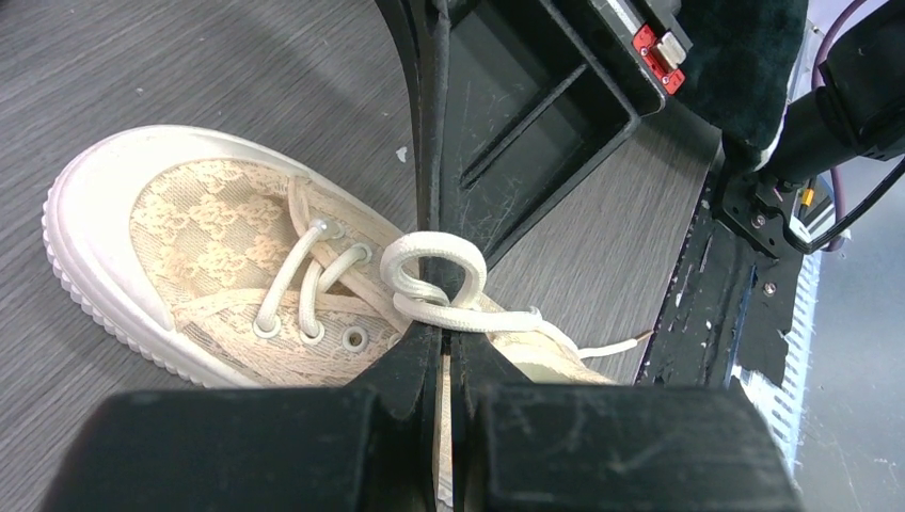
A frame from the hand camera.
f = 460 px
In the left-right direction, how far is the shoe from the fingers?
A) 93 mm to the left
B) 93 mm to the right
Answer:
A
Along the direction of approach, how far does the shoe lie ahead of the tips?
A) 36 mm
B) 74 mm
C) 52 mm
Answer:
A
